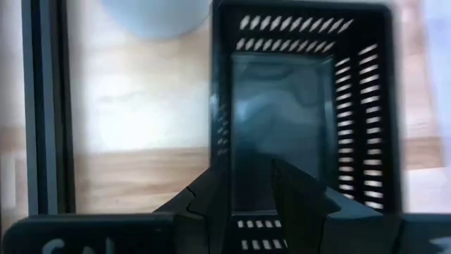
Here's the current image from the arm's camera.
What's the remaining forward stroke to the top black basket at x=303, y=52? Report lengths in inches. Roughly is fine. The forward distance from the fingertips along the gripper's pointing direction to the top black basket at x=303, y=52 is 4 in.
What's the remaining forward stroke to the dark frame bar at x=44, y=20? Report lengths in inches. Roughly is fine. The forward distance from the fingertips along the gripper's pointing direction to the dark frame bar at x=44, y=20 is 4 in.
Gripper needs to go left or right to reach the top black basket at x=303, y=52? In the photo, the top black basket at x=303, y=52 is found to the right of the gripper.
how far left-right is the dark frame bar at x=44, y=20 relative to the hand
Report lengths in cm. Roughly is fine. The lateral move that lines the hand up with the dark frame bar at x=44, y=20 is 15 cm to the left.
